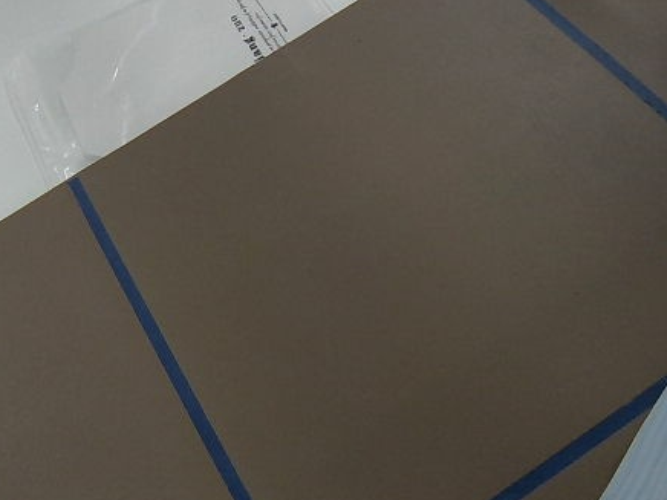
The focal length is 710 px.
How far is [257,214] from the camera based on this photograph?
550 millimetres

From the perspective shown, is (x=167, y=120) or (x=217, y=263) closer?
(x=217, y=263)

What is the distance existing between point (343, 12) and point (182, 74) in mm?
218

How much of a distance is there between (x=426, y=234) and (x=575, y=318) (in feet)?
0.39

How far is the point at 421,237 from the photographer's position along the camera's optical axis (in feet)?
1.70

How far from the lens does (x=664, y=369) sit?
0.45 m

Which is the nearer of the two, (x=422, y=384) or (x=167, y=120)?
(x=422, y=384)

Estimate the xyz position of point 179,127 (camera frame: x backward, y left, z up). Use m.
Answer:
(-0.602, 0.130, 0.103)

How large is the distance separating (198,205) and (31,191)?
0.26m

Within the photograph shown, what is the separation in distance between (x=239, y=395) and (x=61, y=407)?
13.2 centimetres

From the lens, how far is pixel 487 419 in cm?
45.1

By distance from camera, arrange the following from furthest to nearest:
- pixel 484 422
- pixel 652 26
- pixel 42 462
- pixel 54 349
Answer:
pixel 652 26
pixel 54 349
pixel 42 462
pixel 484 422

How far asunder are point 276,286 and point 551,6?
324mm

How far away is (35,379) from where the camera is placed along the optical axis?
1.703 feet

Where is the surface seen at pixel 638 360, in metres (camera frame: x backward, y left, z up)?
(-0.452, -0.194, -0.070)

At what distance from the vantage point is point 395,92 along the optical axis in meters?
0.58

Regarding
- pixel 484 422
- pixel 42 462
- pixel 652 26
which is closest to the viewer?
pixel 484 422

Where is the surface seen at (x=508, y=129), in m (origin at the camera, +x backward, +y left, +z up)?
(-0.545, -0.133, 0.092)

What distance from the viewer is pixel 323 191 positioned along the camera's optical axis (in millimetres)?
549

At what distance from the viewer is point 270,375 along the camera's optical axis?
49.0cm

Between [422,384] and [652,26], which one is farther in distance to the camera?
[652,26]

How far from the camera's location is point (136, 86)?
76.7cm

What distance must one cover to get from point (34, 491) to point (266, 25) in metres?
0.52
